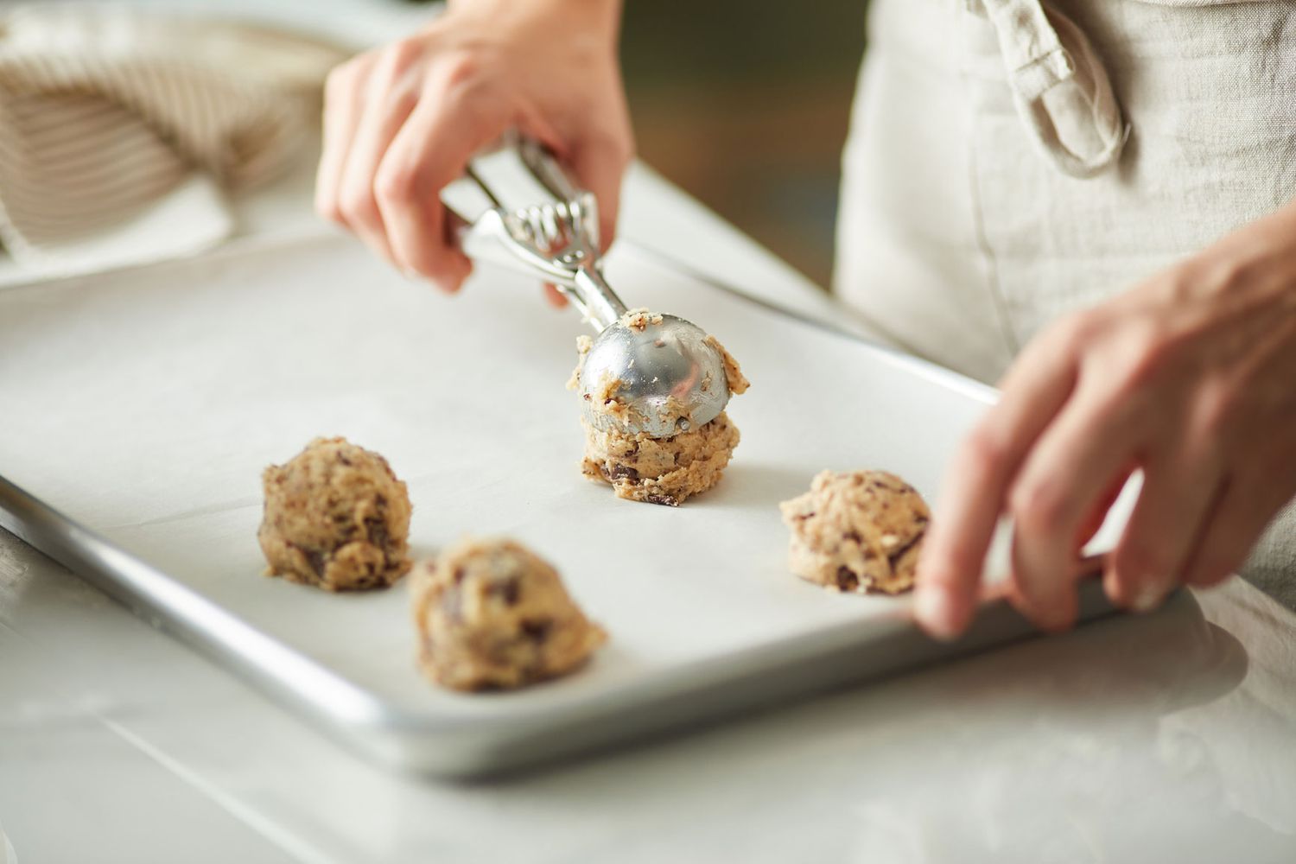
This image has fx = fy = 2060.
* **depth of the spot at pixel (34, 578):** 60 centimetres.
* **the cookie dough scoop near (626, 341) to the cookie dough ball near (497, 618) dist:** 15 centimetres.
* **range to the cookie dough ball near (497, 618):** 52 centimetres.
